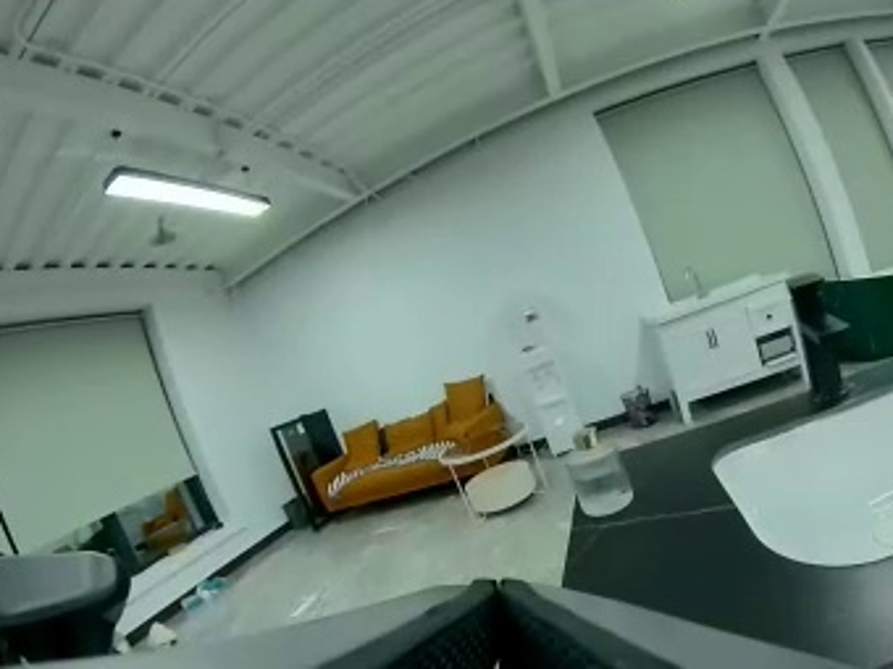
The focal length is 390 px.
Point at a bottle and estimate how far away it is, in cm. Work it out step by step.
Pixel: (597, 478)
Endpoints: (582, 431), (611, 512)
Apparent size = √((611 − 582)² + (512 − 431)²) = 86 px
Physical size ≈ 10.7 cm
Depth = focal length × physical size ÷ apparent size = 390 × 10.7 ÷ 86 = 48.5 cm
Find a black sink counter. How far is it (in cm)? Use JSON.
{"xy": [689, 557], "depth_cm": 35.0}
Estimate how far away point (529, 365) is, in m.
3.125
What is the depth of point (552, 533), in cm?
200.4
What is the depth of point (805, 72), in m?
2.433
